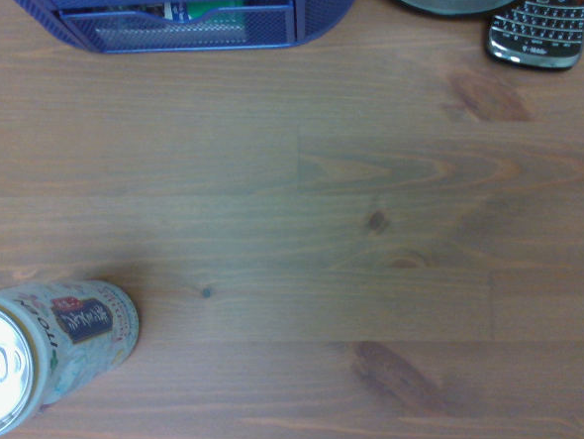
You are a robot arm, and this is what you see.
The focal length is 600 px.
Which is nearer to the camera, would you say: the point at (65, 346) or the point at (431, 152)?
point at (65, 346)
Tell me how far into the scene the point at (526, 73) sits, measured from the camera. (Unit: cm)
39.6
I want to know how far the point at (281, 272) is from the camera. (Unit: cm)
39.0
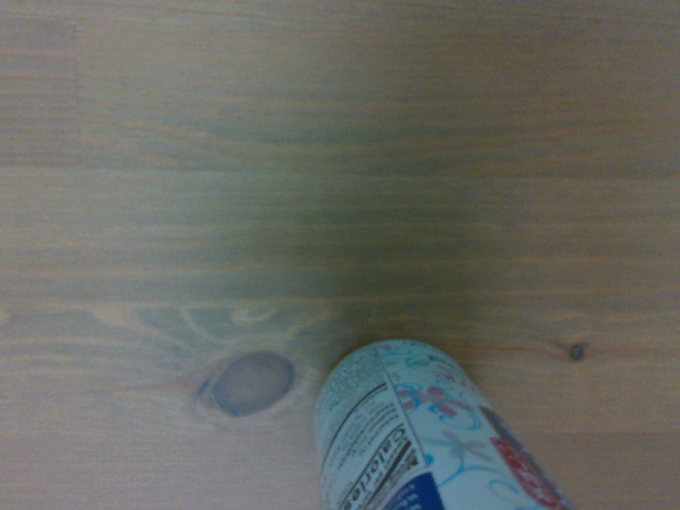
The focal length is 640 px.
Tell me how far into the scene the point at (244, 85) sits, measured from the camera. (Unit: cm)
22.5
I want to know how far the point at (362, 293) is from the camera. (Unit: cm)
24.1
